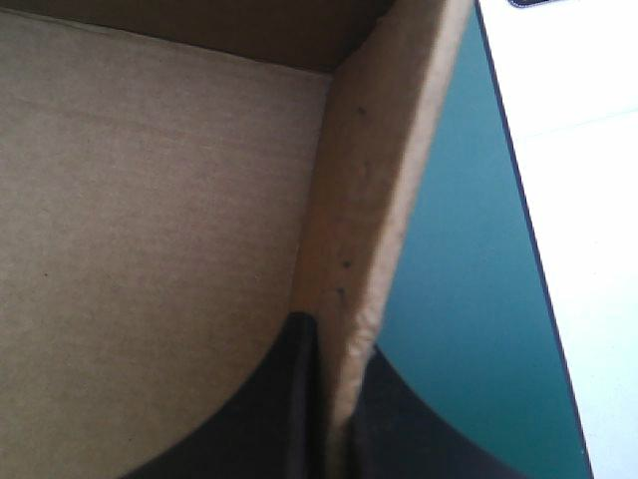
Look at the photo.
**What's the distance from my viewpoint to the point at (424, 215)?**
About 18.6 cm from the camera.

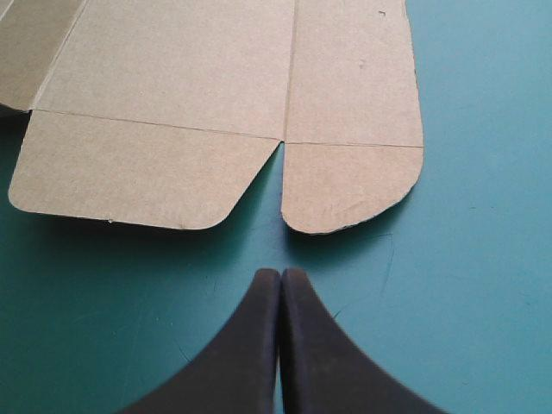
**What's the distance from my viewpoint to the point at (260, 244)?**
About 26.5 cm from the camera.

